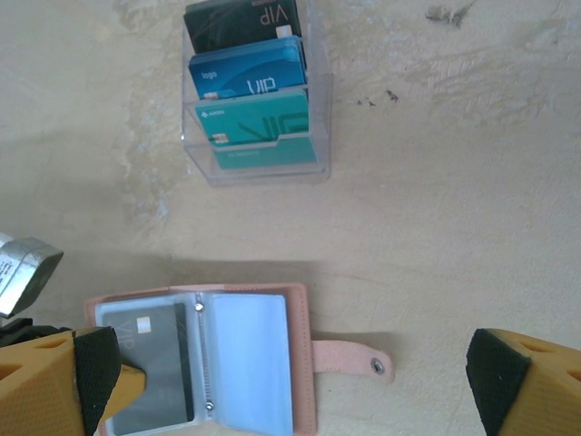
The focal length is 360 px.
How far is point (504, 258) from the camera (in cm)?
22.5
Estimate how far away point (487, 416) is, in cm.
8.5
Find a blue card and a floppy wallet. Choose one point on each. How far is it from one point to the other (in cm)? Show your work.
Blue card: pixel (269, 65), depth ≈ 25.1 cm
Floppy wallet: pixel (227, 353), depth ≈ 25.1 cm
Difference across the image ≈ 20.5 cm
Depth difference = 25.1 - 25.1 = 0.0 cm
Straight-line distance = sqrt(difference across the image^2 + depth difference^2) = sqrt(20.5^2 + 0.0^2) = 20.5 cm
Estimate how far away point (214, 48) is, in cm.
27.1
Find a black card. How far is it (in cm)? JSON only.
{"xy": [216, 23], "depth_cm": 26.1}
